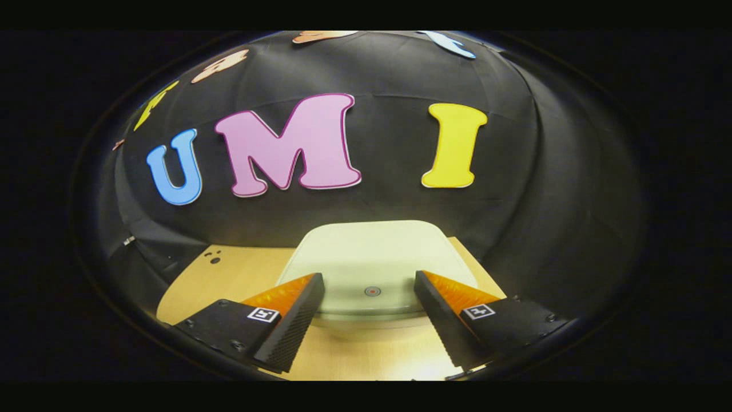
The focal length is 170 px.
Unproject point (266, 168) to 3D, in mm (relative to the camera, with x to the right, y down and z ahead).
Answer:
(-258, -150, 371)

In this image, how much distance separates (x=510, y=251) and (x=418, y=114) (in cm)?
76.2

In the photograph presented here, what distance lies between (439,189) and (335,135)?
1.050ft

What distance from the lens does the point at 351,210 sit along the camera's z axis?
0.491m

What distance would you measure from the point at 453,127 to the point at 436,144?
7.4cm

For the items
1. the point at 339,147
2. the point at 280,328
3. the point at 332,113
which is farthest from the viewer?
the point at 339,147

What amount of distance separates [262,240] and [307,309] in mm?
582

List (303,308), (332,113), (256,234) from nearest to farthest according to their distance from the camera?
(303,308) → (332,113) → (256,234)

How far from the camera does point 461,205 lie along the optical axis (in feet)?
1.637

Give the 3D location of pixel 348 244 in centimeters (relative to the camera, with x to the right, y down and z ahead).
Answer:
(-2.5, 4.0, 24.4)

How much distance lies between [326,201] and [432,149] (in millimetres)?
320

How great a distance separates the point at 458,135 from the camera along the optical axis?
0.340 meters

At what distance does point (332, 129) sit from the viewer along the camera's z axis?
0.329 metres

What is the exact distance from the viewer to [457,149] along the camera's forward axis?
1.207 ft

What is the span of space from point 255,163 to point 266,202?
0.142m

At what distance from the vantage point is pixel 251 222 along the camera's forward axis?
49.5cm

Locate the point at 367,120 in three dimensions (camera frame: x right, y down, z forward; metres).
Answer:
(0.002, -0.249, 0.321)

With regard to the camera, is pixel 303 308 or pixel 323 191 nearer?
pixel 303 308

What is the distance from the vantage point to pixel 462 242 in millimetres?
630

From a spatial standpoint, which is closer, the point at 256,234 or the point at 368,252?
the point at 368,252

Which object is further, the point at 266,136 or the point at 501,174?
the point at 501,174

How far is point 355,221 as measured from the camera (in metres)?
0.521

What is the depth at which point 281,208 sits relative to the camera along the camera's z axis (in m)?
0.467
